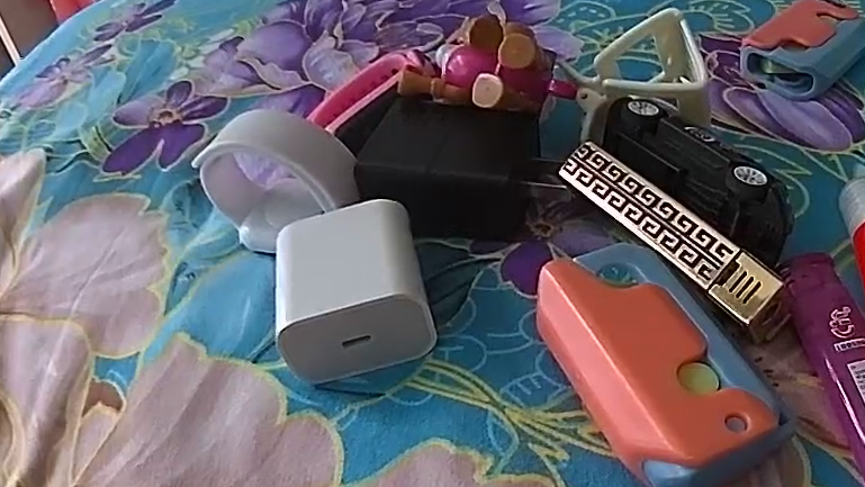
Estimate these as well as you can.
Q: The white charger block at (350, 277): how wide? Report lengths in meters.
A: around 0.040 m
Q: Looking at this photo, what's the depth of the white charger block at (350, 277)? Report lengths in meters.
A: around 0.180 m
